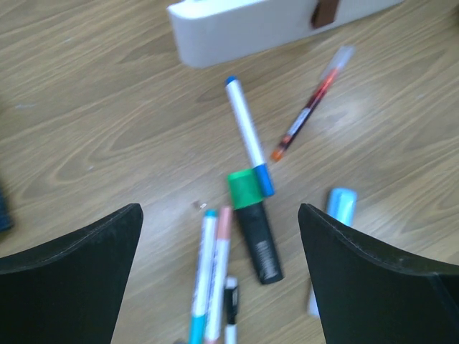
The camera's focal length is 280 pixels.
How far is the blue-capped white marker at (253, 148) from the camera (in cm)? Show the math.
Actual size ≈ 12.2 cm
Endpoints: (229, 76), (269, 195)
Size in the image = √((269 − 229)² + (195 − 76)²) = 126 px
Distance = focal length × actual size / size in the image = 280 × 12.2 / 126 = 27.1 cm
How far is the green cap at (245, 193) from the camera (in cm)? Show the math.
Actual size ≈ 3.3 cm
Endpoints: (239, 171), (249, 206)
Size in the image = √((249 − 239)² + (206 − 171)²) = 36 px
Distance = focal length × actual size / size in the image = 280 × 3.3 / 36 = 25.7 cm
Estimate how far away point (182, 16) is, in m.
0.211
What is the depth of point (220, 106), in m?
0.281
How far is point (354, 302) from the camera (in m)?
0.085
